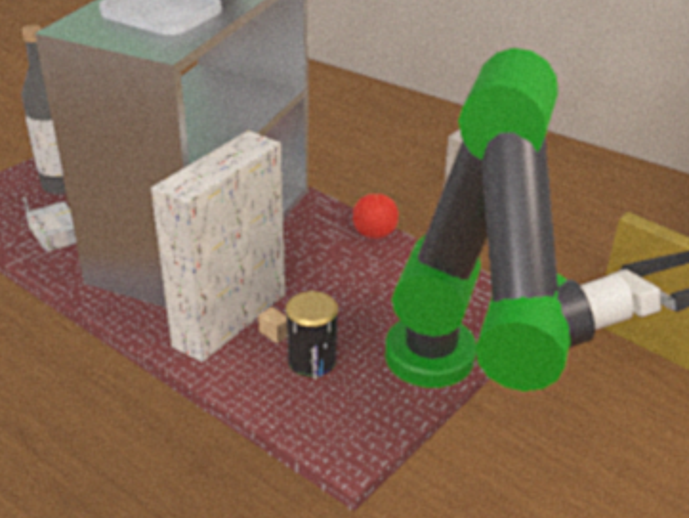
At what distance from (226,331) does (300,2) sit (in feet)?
1.832

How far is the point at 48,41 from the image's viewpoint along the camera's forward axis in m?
1.269

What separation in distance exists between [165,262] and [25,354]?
1498 mm

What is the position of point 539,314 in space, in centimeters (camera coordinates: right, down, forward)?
(22.2, 6.3, 102.5)

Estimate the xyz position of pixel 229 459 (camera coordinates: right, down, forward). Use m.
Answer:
(-0.288, 0.508, 2.331)

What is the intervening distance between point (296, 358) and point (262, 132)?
0.395m

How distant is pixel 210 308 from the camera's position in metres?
1.346

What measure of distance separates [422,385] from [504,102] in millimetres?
467

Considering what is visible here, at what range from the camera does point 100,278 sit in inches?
59.10

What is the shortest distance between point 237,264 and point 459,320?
34.1 centimetres

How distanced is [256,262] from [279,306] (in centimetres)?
11.2

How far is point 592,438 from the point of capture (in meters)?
2.397

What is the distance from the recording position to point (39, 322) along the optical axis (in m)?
2.746

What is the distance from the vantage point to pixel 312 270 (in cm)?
156.5

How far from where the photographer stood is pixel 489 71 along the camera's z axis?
1.092 meters

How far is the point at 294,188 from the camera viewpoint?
174.3 centimetres

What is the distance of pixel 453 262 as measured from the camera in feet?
4.027

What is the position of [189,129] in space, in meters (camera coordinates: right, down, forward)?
(-0.245, -0.207, 1.495)
